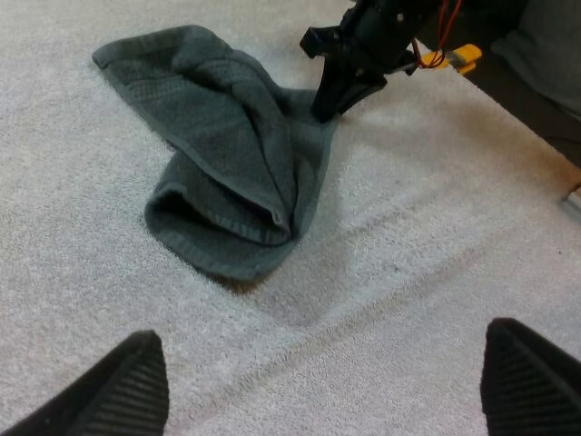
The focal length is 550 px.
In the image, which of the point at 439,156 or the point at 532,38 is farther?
the point at 532,38

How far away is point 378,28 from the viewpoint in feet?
1.561

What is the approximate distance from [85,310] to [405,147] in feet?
1.182

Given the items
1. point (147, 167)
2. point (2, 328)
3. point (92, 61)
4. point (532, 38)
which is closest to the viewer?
point (2, 328)

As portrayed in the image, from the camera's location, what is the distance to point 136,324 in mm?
371

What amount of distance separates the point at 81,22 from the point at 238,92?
201 mm

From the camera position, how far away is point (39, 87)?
49.9 cm

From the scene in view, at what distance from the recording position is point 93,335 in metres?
0.359

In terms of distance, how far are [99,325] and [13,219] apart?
110 mm

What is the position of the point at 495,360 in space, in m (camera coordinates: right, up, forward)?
(0.033, -0.022, 0.095)

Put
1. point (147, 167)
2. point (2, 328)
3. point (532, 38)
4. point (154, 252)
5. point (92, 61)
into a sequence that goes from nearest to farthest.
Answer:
point (2, 328) → point (154, 252) → point (147, 167) → point (92, 61) → point (532, 38)

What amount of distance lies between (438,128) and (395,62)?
0.450 feet

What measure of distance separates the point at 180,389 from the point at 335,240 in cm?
18.3

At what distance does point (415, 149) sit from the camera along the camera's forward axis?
58.7 centimetres

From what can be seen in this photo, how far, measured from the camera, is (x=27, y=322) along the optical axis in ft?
1.161

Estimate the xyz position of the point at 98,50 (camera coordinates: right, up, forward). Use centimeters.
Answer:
(-19.8, 17.2, 54.1)

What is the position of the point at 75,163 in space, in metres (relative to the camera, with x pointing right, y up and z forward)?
(-0.184, 0.053, 0.452)

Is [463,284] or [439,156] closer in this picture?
[463,284]

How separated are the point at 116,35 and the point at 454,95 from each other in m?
0.395

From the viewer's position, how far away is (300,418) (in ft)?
1.173

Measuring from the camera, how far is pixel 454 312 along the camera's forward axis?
1.476ft

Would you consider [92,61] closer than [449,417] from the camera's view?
No

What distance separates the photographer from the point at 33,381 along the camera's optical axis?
0.330m
